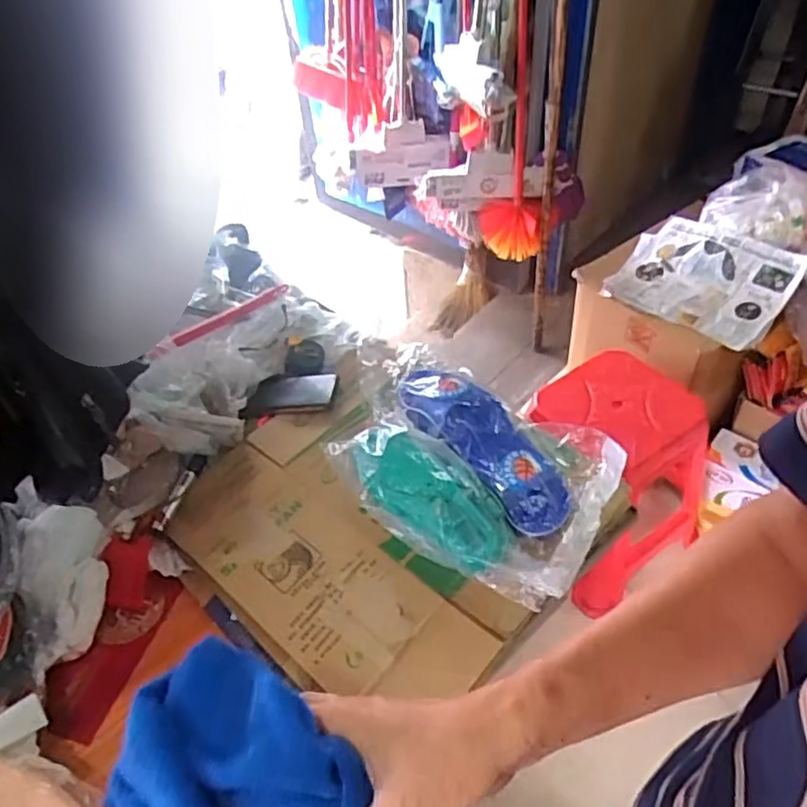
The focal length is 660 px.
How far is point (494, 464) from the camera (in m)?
0.80
